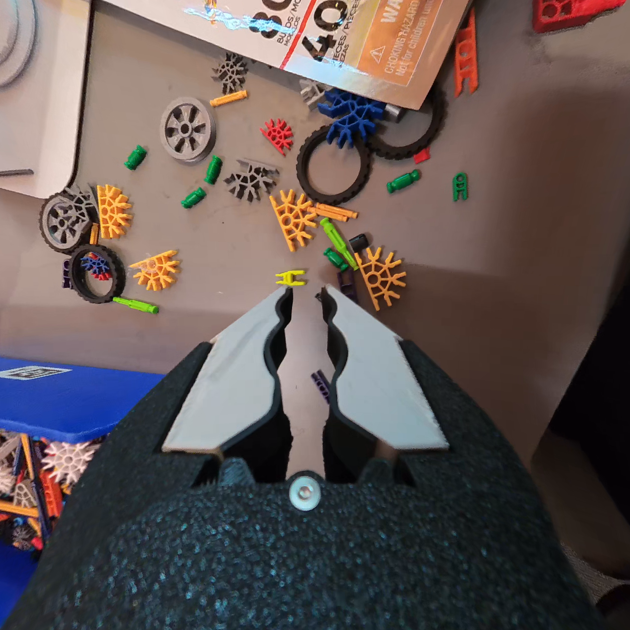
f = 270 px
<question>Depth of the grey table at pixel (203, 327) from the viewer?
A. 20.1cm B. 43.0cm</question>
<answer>A</answer>
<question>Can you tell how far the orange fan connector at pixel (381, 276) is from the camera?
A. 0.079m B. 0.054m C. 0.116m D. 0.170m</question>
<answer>D</answer>
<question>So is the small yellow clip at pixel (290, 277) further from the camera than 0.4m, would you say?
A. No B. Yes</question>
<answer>A</answer>
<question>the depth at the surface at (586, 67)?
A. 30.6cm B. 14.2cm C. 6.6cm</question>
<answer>B</answer>
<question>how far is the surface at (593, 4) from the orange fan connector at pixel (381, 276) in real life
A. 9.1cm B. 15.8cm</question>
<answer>B</answer>
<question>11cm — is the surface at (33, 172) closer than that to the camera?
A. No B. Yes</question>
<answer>A</answer>
